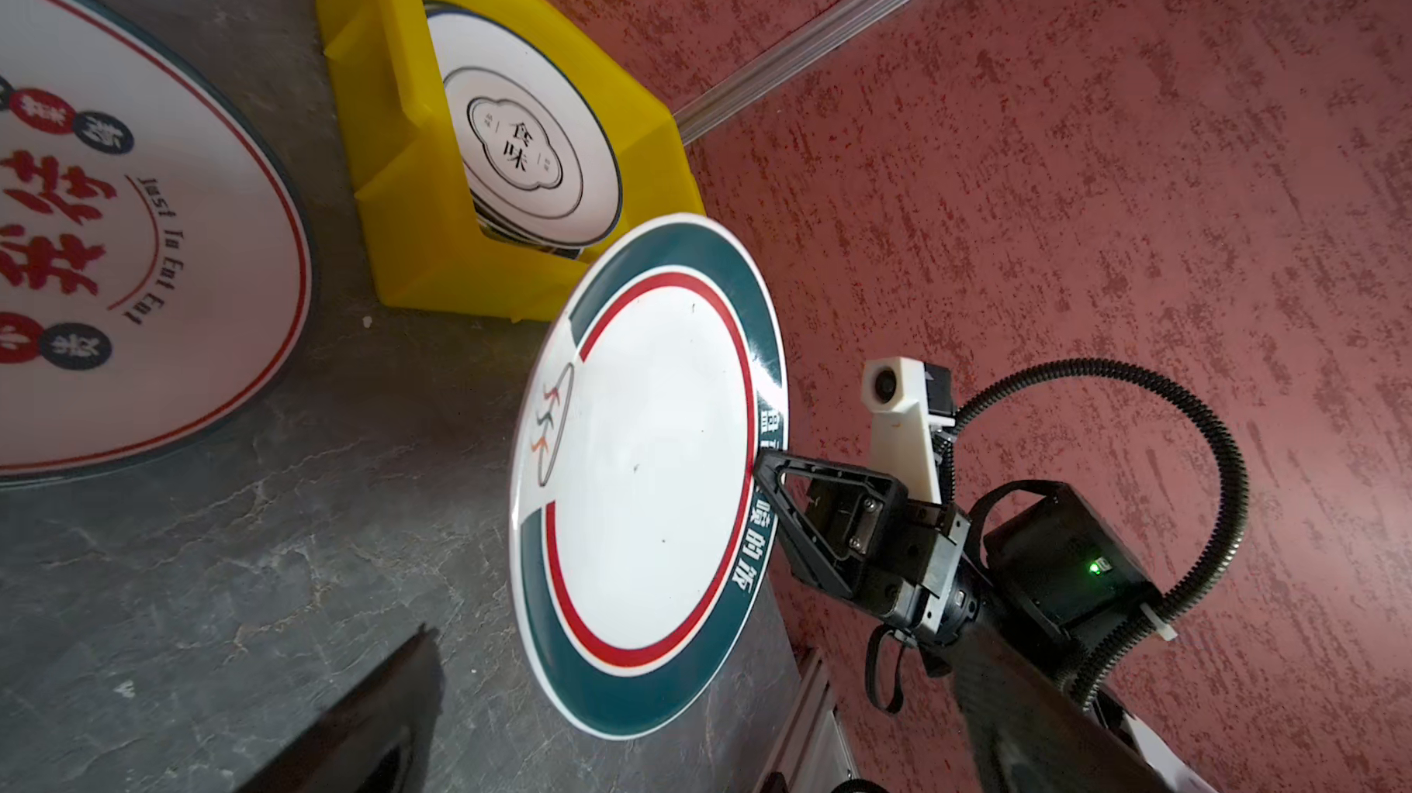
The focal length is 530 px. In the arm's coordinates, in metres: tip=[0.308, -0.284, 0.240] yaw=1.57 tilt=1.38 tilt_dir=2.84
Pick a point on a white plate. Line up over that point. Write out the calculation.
White plate: pixel (655, 402)
Going straight down, the gripper lands at: (142, 773)
Offset right in the image ≈ 0.046 m
Offset up in the image ≈ 0.107 m
Image right, in the arm's axes = (cos(yaw), sin(yaw)) = (cos(1.57), sin(1.57)) = (0.001, 1.000)
Image up, in the arm's axes = (-sin(yaw), cos(yaw)) = (-1.000, 0.001)
Move = offset right · image right + offset up · image up = 0.046 · (0.001, 1.000) + 0.107 · (-1.000, 0.001) = (-0.107, 0.046) m
Target = tip + move = (0.308, -0.284) + (-0.107, 0.046) = (0.201, -0.238) m
Length of the move = √((-0.107)² + 0.046²) = 0.116 m
Lined up already (within 0.02 m)? 0.116 ≥ 0.02, so no
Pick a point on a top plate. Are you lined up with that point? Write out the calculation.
Top plate: pixel (531, 137)
Going straight down, the gripper lands at: (142, 773)
Offset right in the image ≈ 0.004 m
Offset up in the image ≈ 0.368 m
Image right, in the arm's axes = (cos(yaw), sin(yaw)) = (cos(1.57), sin(1.57)) = (0.001, 1.000)
Image up, in the arm's axes = (-sin(yaw), cos(yaw)) = (-1.000, 0.001)
Move = offset right · image right + offset up · image up = 0.004 · (0.001, 1.000) + 0.368 · (-1.000, 0.001) = (-0.368, 0.004) m
Target = tip + move = (0.308, -0.284) + (-0.368, 0.004) = (-0.060, -0.280) m
Length of the move = √((-0.368)² + 0.004²) = 0.368 m
Lined up (within 0.02 m)? 0.368 ≥ 0.02, so no
